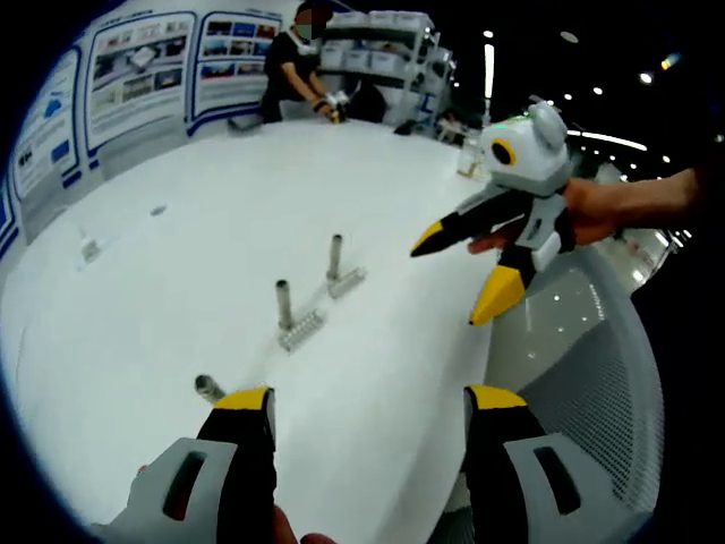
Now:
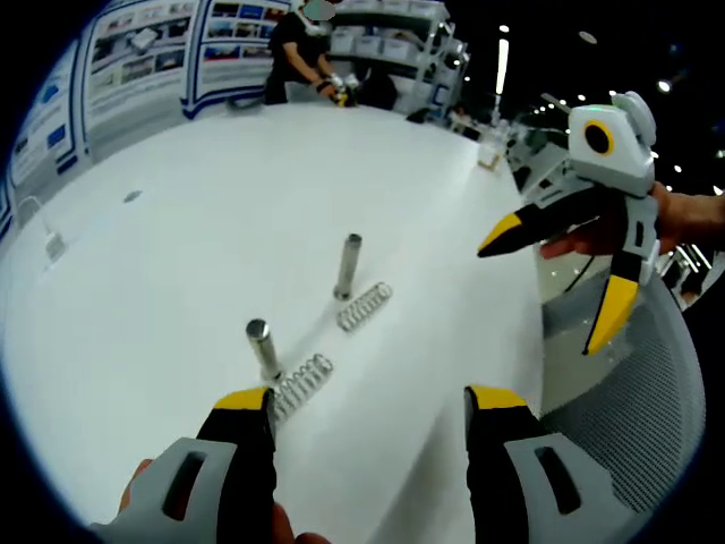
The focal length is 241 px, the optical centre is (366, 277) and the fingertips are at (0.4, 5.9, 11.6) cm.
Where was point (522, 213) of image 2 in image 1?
[445, 220]
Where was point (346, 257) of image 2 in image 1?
[333, 249]
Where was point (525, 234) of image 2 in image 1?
[447, 237]
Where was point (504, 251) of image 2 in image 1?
[432, 250]
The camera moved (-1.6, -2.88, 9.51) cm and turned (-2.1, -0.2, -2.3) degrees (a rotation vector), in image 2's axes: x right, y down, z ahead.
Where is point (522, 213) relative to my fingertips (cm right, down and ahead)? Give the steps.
In image 1: (445, 220)
Lens distortion: too large to triangulate
Depth by eye ≈ 16.5 cm
Right of the camera ≈ 13.1 cm
Down from the camera ≈ -5.3 cm
Offset = (right, down, depth) - fingertips = (13.1, -5.3, 16.5) - (0.4, 5.9, 11.6) = (12.7, -11.2, 4.9) cm
Between the fingers? no
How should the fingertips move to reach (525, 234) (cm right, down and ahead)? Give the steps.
In image 1: (447, 237)
Lens distortion: too large to triangulate
Depth by eye ≈ 16.2 cm
Right of the camera ≈ 12.9 cm
Down from the camera ≈ -3.5 cm
Offset = (right, down, depth) - fingertips = (12.9, -3.5, 16.2) - (0.4, 5.9, 11.6) = (12.5, -9.4, 4.6) cm
Between the fingers? no
